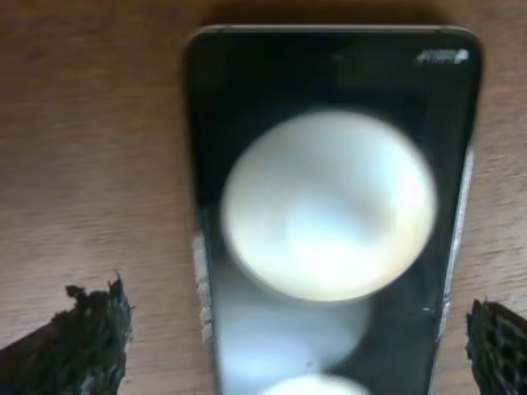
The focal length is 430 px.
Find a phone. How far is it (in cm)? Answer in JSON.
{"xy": [270, 73], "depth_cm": 10.3}
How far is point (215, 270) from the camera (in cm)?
12.3
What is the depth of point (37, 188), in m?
0.117
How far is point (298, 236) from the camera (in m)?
0.116
